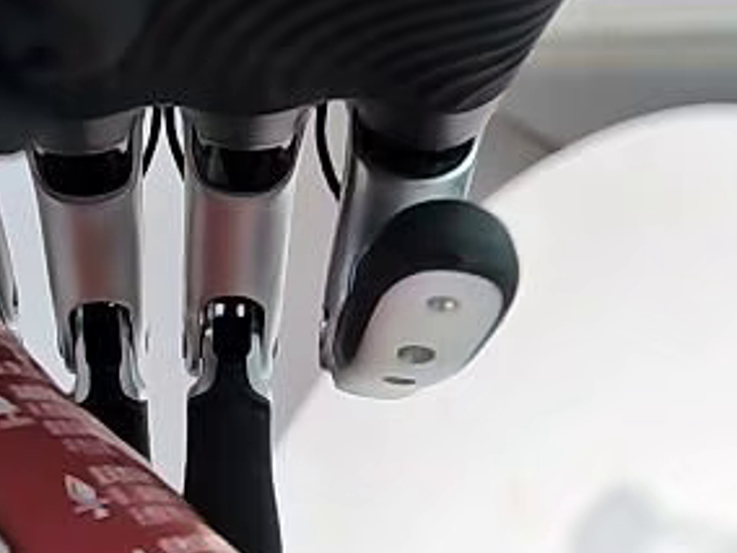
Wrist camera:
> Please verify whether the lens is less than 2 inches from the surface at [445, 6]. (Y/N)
N
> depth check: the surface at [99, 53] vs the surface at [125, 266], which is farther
The surface at [125, 266]
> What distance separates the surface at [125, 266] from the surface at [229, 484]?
1.6 inches
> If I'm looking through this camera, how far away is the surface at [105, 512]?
2.5 inches
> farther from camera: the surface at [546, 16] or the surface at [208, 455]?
The surface at [208, 455]
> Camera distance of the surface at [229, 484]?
4.6 inches
